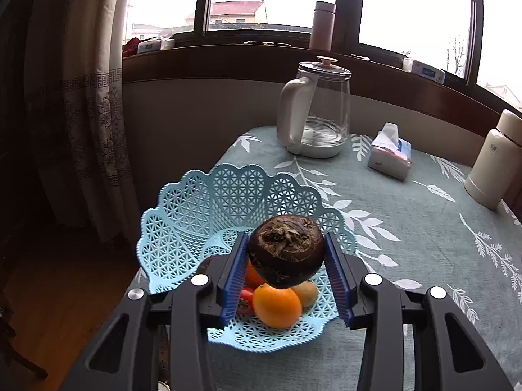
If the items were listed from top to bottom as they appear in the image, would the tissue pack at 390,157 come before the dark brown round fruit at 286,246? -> yes
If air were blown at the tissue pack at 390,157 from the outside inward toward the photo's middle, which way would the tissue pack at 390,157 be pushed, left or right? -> left
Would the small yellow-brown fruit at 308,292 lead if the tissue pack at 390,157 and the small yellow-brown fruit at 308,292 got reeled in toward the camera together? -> yes
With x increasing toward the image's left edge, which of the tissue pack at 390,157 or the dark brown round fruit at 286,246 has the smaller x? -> the tissue pack
